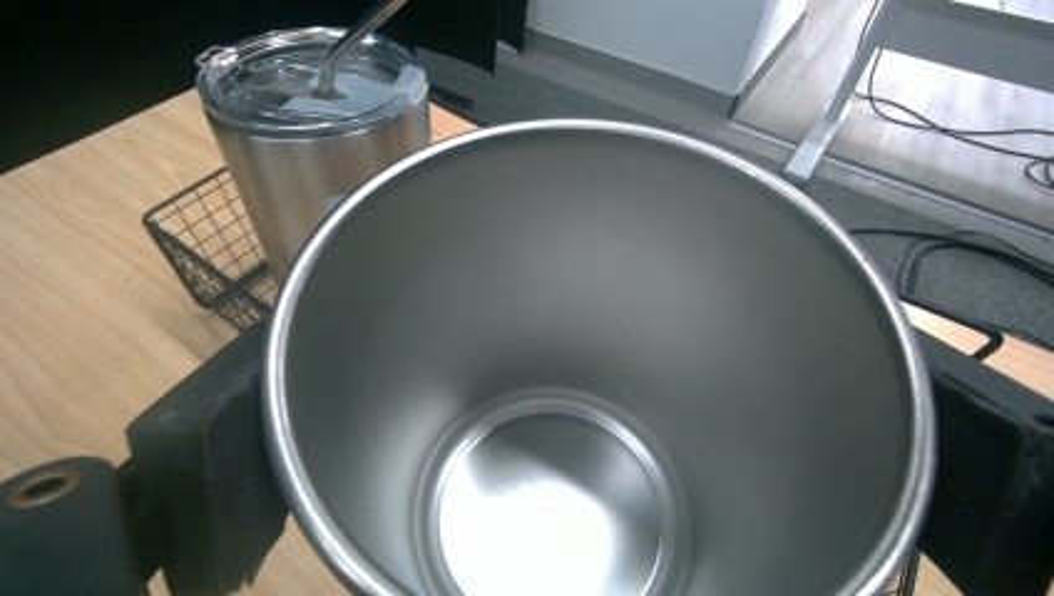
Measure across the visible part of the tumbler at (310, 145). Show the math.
Actual span ≈ 8.2 cm
Opposite edges: (229, 170), (429, 110)
Apparent span = √((429 - 229)² + (170 - 110)²) = 209 px
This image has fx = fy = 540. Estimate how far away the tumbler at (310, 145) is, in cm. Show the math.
Depth = focal length × actual span / apparent span = 540 × 8.2 / 209 = 21.2 cm
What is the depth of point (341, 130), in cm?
19.7
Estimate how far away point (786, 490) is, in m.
0.081
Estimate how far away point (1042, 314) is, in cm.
122.9
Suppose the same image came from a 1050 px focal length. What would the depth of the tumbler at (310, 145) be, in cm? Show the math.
Depth = focal length × actual span / apparent span = 1050 × 8.2 / 209 = 41.2 cm
